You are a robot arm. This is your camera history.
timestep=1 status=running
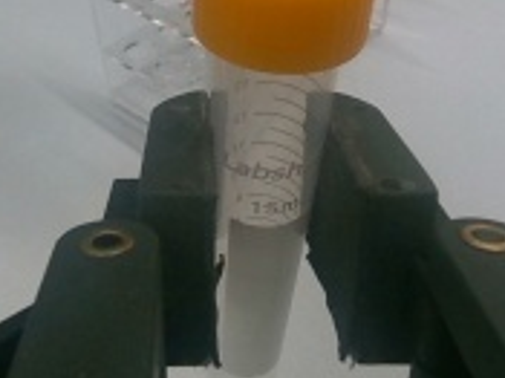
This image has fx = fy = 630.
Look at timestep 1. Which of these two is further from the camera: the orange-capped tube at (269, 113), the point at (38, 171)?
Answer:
point at (38, 171)
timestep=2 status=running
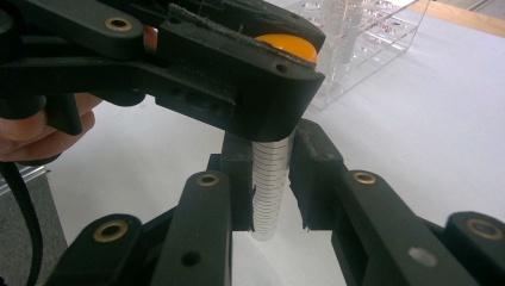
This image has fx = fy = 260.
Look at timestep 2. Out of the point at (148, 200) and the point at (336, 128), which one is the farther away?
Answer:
point at (336, 128)
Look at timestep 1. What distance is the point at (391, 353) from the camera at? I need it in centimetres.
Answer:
8.5
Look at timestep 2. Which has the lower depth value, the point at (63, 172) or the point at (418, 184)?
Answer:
point at (418, 184)
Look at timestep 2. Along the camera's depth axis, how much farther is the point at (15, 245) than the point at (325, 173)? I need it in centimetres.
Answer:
84.2
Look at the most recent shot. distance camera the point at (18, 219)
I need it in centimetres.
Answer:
98.0
